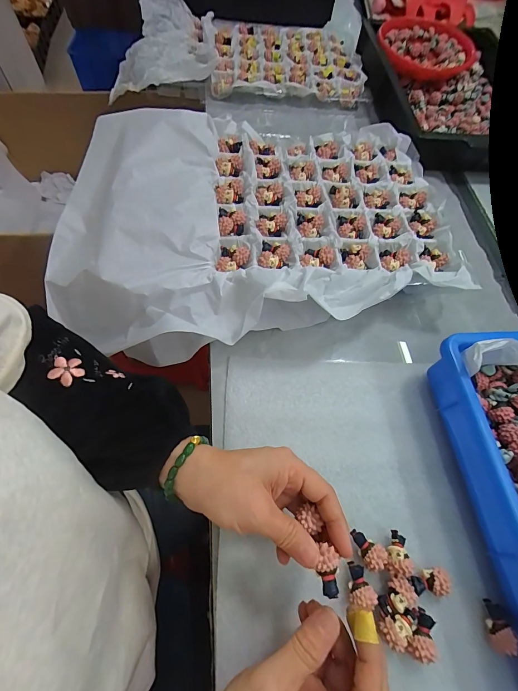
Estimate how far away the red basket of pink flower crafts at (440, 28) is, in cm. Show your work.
Edge pixels: (377, 37), (476, 56)
Actual size ≈ 19.3 cm
Apparent size = √((476 - 377)² + (56 - 37)²) = 101 px
Focal length ≈ 320 px
Depth = focal length · actual size / apparent size = 320 · 19.3 / 101 = 61.1 cm
